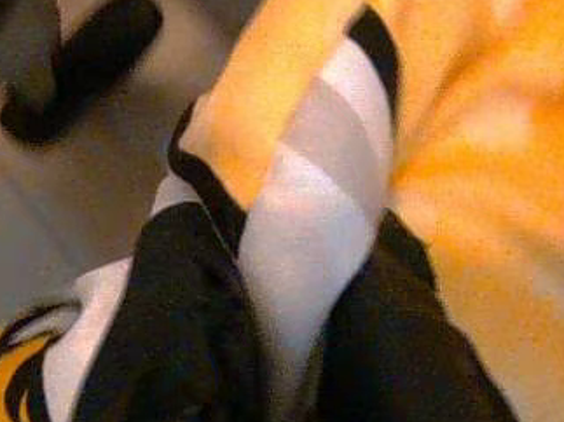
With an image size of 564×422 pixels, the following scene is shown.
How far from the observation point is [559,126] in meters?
0.110

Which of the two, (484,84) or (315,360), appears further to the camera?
(484,84)

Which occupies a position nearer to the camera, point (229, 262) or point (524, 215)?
point (229, 262)

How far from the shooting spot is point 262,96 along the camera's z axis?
0.268ft

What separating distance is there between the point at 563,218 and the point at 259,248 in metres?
0.055

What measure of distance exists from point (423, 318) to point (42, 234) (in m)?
0.643

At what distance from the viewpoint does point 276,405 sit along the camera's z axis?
70 mm

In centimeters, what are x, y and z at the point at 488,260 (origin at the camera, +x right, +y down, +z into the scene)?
(2.9, 0.7, 10.3)

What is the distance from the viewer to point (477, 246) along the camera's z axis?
0.103 metres

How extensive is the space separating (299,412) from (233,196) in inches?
0.92

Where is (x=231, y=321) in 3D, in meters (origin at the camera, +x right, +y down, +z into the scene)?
(-0.005, 0.010, 0.064)

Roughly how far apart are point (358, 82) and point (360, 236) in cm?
1.9

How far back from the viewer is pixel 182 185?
0.084m

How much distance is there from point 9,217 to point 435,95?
2.077 feet

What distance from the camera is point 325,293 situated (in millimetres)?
70

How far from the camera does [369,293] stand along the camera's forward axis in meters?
0.069

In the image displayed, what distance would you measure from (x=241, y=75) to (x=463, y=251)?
0.136 feet

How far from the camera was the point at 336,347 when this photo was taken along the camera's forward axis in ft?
0.224

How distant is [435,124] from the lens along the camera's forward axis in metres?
0.106

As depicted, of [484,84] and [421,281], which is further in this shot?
[484,84]

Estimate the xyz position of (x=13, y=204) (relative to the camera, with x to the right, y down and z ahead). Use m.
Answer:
(-0.261, -0.006, 0.667)
